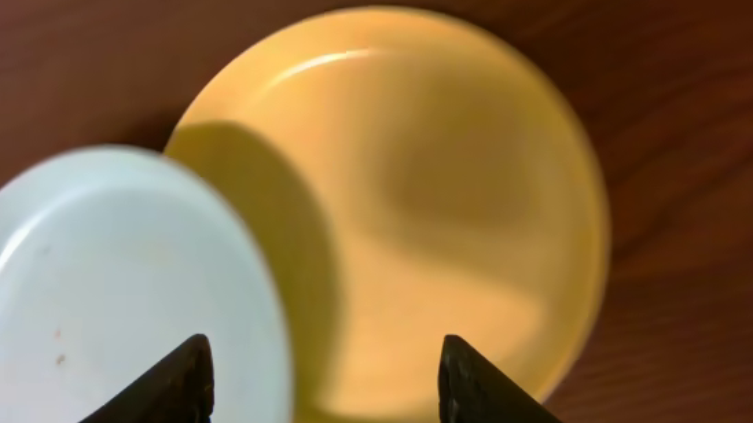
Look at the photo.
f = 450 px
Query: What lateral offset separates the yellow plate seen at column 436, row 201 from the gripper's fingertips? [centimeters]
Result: Right by 4.9 centimeters
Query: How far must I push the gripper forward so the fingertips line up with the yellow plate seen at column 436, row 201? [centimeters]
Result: 10.6 centimeters
